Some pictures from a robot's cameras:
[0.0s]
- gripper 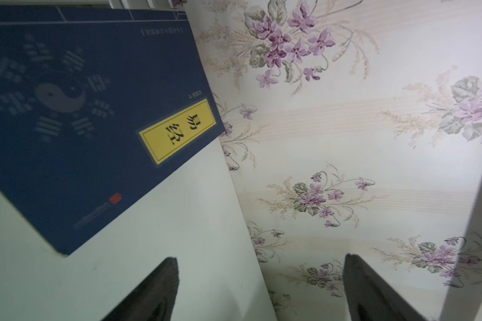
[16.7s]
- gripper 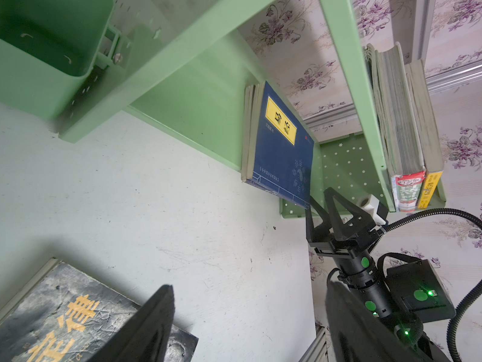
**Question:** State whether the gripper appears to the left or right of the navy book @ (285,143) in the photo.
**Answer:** left

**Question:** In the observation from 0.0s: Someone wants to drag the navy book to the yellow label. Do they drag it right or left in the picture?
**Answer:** right

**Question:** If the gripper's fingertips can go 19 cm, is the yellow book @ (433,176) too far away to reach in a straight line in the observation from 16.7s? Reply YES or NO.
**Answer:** YES

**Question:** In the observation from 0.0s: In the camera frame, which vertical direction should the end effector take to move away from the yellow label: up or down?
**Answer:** down

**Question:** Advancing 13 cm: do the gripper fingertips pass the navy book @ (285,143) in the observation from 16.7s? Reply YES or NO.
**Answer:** NO

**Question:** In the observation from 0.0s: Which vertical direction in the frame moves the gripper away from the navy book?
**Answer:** down

